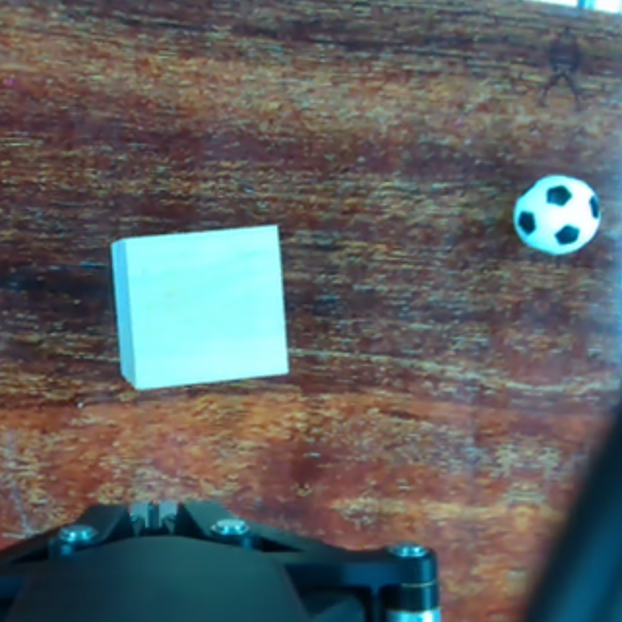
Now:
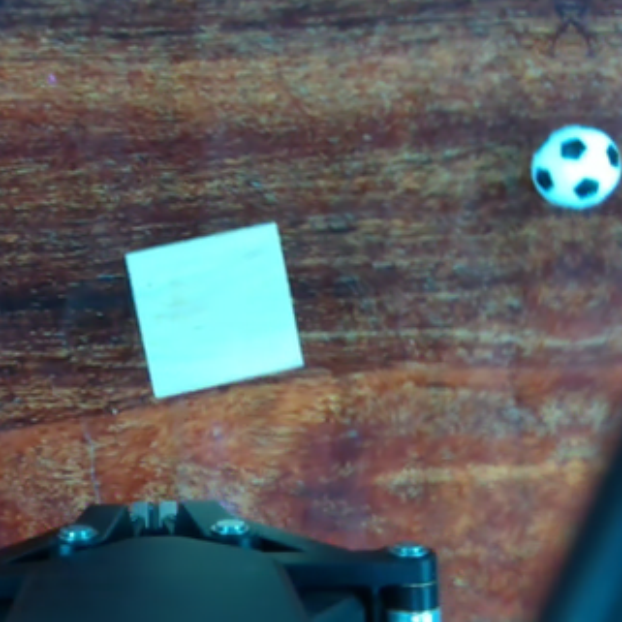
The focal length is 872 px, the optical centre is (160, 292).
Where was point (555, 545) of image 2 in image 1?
[496, 584]
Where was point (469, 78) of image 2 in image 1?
[463, 115]
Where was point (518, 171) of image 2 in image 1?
[499, 213]
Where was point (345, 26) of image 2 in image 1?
[352, 47]
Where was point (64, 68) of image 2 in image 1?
[72, 46]
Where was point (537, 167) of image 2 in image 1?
[521, 210]
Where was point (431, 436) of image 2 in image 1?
[390, 465]
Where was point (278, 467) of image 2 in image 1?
[237, 481]
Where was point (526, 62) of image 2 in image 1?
[517, 108]
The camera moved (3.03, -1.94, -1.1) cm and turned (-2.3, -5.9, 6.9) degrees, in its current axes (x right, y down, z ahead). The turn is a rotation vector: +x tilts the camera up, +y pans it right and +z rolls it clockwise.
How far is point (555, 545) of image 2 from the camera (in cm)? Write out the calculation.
In image 1: (496, 584)
Lens distortion: small
With the camera's turn undone = (496, 584) rotated by (2.3, 5.9, -6.9) degrees = (631, 509)
Parallax in x = 631 - 555 = 76 px
Pixels from centre = 631 - 160 = 471 px
Depth = (focal length * move right - pixels from centre * move ahead) / parallax = (872 * 3.03 - 471 * (-1.1)) / 76 = (2642.16 - (-518.1)) / 76 = 3160.26 / 76 = 41.6 cm
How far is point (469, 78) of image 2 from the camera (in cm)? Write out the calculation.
In image 1: (463, 115)
Lens distortion: small
With the camera's turn undone = (463, 115) rotated by (2.3, 5.9, -6.9) degrees = (544, 27)
Parallax in x = 544 - 469 = 75 px
Pixels from centre = 544 - 160 = 384 px
Depth = (focal length * move right - pixels from centre * move ahead) / parallax = (872 * 3.03 - 384 * (-1.1)) / 75 = (2642.16 - (-422.4)) / 75 = 3064.56 / 75 = 40.9 cm
